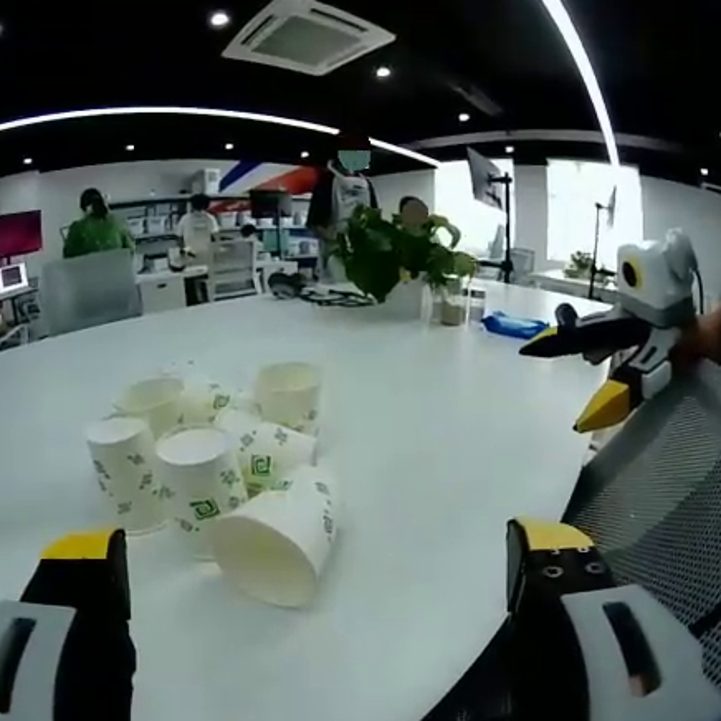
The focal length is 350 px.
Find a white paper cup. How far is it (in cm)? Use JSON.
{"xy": [290, 384], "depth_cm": 32.3}
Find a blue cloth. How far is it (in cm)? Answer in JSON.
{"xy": [498, 324], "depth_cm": 75.9}
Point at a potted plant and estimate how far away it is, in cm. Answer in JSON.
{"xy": [384, 255], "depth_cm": 81.4}
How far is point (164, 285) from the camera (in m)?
2.687
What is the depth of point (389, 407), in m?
0.432
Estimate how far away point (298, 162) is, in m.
5.517
